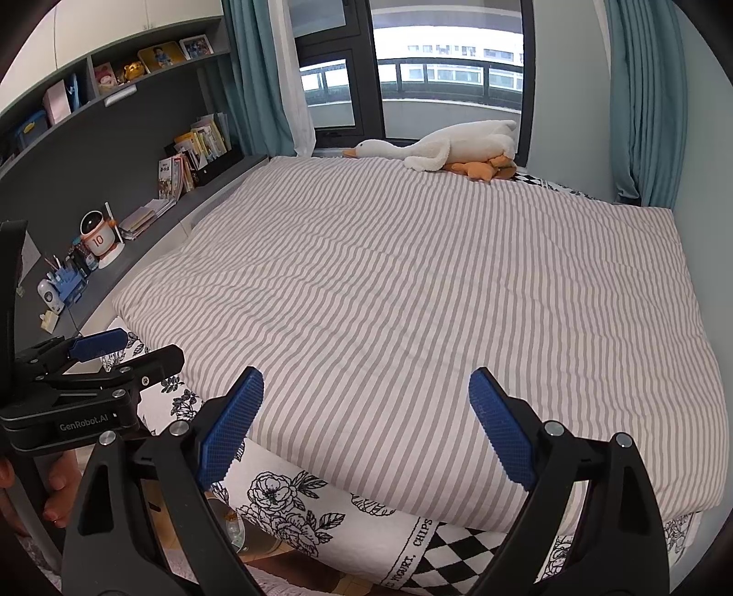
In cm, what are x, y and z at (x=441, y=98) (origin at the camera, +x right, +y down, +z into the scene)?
(89.9, -232.1, 265.6)

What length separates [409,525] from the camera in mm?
329

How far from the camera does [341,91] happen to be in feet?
3.98

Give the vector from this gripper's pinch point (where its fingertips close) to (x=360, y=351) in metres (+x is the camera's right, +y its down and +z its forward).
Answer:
(-0.011, 0.071, 0.405)

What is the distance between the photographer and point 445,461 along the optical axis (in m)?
0.36

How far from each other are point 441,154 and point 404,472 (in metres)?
1.02

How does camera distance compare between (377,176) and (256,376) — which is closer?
(256,376)

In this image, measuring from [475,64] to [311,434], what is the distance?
3.43m

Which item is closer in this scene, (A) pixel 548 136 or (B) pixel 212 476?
(B) pixel 212 476

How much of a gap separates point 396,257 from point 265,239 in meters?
0.43

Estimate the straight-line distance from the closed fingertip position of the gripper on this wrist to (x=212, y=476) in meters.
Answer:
0.08

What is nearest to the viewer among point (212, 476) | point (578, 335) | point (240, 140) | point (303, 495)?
point (212, 476)

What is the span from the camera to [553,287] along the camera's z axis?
58.0 centimetres

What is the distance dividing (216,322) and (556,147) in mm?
1444

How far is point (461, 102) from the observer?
8.407 feet

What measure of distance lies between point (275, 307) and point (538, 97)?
130.1cm

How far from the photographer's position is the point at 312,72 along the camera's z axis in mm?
1169

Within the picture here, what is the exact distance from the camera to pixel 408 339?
0.55 m

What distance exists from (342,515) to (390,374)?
26.5 centimetres

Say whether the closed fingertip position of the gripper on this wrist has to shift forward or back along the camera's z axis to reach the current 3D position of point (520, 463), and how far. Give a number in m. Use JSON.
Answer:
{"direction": "back", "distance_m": 0.059}

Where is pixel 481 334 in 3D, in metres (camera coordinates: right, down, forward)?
(0.236, 0.080, 0.540)

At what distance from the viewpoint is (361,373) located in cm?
48.4

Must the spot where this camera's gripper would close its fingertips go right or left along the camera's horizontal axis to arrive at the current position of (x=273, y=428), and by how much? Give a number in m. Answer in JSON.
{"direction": "left", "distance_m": 0.159}

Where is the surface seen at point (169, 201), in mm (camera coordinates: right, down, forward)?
(-963, -460, 1084)

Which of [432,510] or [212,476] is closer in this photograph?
[212,476]

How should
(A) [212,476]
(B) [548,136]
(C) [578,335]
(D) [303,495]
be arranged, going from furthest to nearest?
1. (B) [548,136]
2. (C) [578,335]
3. (D) [303,495]
4. (A) [212,476]

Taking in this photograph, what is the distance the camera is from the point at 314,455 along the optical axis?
0.39m
